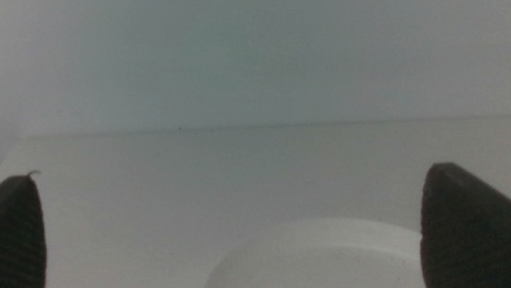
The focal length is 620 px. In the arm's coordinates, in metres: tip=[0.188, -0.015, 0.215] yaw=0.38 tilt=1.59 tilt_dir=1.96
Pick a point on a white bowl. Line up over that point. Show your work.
White bowl: pixel (324, 263)
Going straight down, the gripper lands: below the image
Offset right in the image ≈ 0.073 m
Offset up in the image ≈ 0.269 m
Image right, in the arm's axes = (cos(yaw), sin(yaw)) = (cos(0.38), sin(0.38)) = (0.929, 0.371)
Image up, in the arm's axes = (-sin(yaw), cos(yaw)) = (-0.371, 0.929)
Move = offset right × image right + offset up × image up = 0.073 × (0.929, 0.371) + 0.269 × (-0.371, 0.929) = (-0.032, 0.277) m
Goal = tip + move = (0.188, -0.015) + (-0.032, 0.277) = (0.156, 0.262) m
Distance to move = √((-0.032)² + 0.277²) = 0.279 m
Already lined up (within 0.02 m)? 0.279 ≥ 0.02, so no
